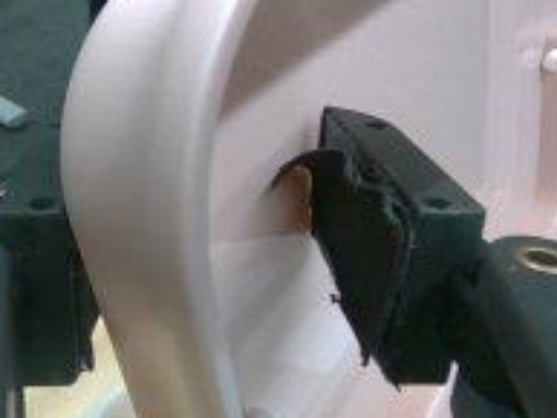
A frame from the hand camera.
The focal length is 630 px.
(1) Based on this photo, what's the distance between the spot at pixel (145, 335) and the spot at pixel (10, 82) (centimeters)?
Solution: Approx. 178.0 centimeters.
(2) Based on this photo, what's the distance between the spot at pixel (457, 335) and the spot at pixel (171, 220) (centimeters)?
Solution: Approx. 4.0 centimeters.
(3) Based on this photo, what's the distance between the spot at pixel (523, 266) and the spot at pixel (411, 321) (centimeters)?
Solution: Approx. 1.6 centimeters.
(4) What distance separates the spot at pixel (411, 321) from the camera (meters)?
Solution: Approx. 0.085 meters.
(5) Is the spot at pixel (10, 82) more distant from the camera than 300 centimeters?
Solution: No.
